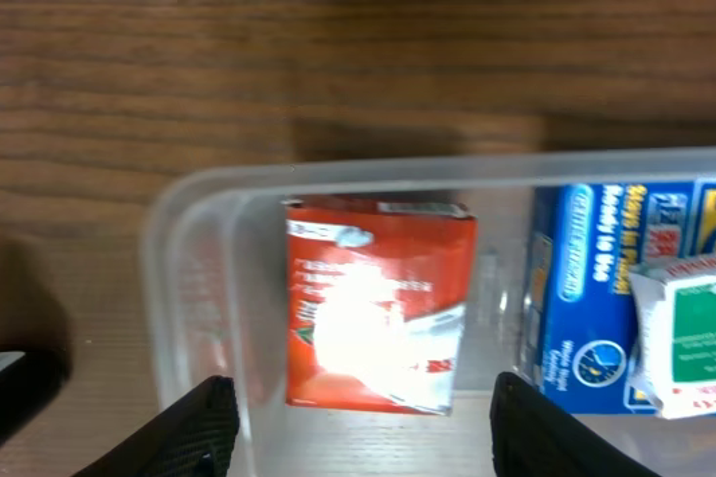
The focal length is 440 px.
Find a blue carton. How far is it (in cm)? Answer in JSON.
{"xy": [610, 226], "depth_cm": 16.1}
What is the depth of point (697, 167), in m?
0.163
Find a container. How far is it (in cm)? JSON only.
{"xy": [212, 239], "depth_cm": 20.2}
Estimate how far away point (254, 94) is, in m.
0.185
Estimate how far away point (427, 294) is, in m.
0.162
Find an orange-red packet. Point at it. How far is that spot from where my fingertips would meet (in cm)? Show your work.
Where the fingertips would meet: at (348, 397), depth ≈ 9.5 cm
Orange-red packet: at (380, 253), depth ≈ 15.8 cm
Forward = object depth - fingertip depth = 15.8 - 9.5 = 6.3 cm
Right of the fingertips ≈ 1.1 cm
Down from the fingertips ≈ -3.0 cm
Distance = sqrt(forward^2 + right^2 + down^2) = sqrt(6.3^2 + 1.1^2 + (-3.0)^2) = 7.1 cm
